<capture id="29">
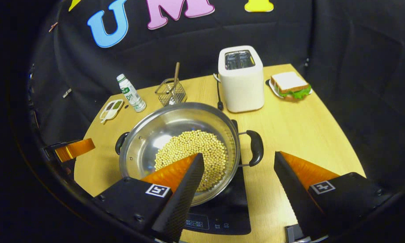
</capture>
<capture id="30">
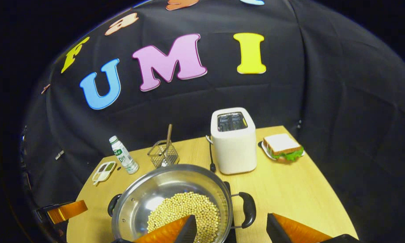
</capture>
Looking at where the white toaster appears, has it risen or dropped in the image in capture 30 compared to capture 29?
Dropped
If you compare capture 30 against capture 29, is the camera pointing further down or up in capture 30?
Up
